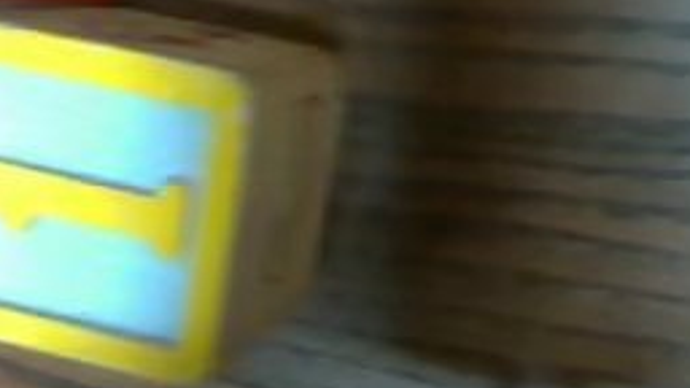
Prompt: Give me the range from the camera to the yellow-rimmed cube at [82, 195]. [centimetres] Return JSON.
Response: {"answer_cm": 8.4}

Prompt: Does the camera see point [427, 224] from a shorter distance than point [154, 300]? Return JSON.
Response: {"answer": false}

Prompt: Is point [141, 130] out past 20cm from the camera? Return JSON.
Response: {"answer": false}

